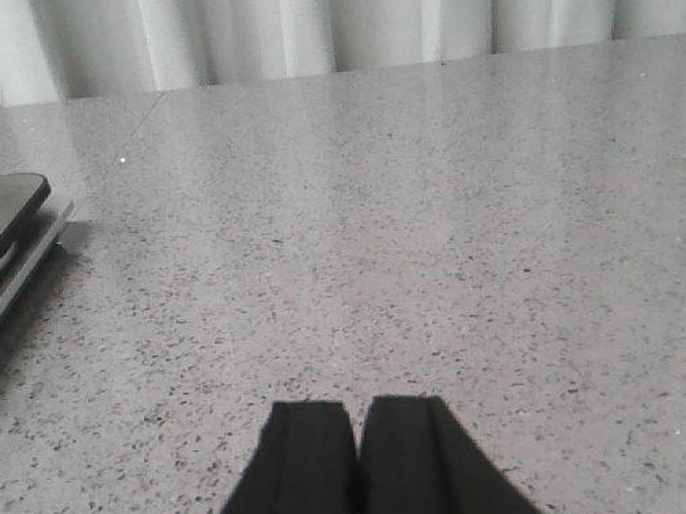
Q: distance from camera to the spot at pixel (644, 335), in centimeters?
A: Looks like 25.9cm.
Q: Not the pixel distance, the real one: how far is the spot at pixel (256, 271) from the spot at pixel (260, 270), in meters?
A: Roughly 0.002m in a straight line.
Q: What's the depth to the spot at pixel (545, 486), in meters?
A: Its depth is about 0.199m.
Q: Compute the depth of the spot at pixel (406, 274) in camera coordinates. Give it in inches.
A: It's 12.4in away.
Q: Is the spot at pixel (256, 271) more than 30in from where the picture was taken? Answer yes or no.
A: No
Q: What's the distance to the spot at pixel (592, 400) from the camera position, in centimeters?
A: I'd say 22.9cm.
